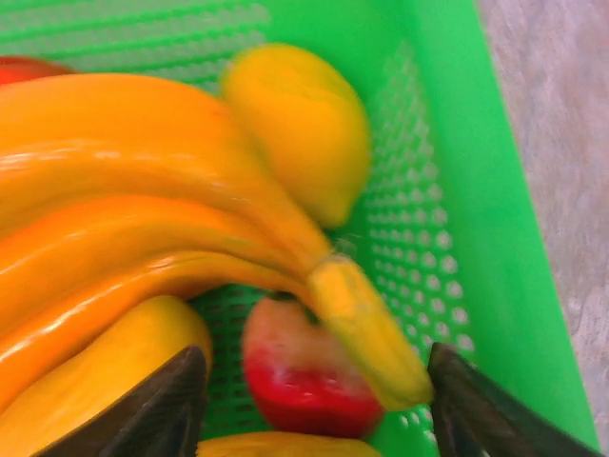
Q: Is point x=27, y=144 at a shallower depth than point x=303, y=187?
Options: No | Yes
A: Yes
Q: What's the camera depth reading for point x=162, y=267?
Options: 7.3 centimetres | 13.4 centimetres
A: 13.4 centimetres
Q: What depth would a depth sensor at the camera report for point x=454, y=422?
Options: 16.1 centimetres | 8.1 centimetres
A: 8.1 centimetres
